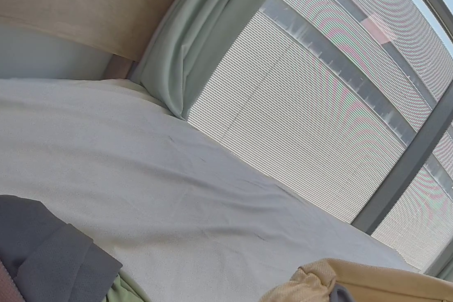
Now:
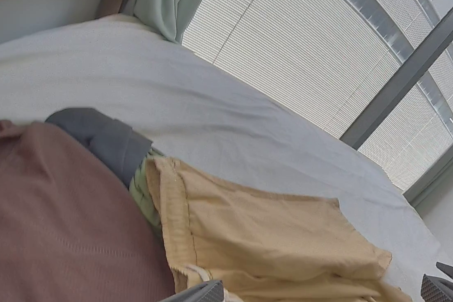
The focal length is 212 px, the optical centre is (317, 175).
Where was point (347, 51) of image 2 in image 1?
[356, 134]
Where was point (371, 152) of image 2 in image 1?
[385, 237]
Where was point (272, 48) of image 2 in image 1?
[280, 131]
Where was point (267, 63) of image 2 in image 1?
[275, 147]
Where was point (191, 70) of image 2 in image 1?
[193, 152]
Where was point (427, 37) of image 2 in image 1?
[431, 113]
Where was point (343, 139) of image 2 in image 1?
[354, 225]
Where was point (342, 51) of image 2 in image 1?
[351, 133]
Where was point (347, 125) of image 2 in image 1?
[357, 210]
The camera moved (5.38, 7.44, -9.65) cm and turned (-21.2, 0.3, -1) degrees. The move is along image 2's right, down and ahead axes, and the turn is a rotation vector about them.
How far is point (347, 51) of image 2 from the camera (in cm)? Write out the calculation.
In image 1: (356, 134)
Lens distortion: too large to triangulate
Depth by eye ≈ 121.4 cm
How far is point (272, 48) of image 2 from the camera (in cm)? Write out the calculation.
In image 1: (280, 131)
Lens distortion: too large to triangulate
Depth by eye ≈ 104.6 cm
